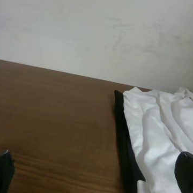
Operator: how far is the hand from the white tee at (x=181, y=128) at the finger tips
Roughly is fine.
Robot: It's 14 inches.
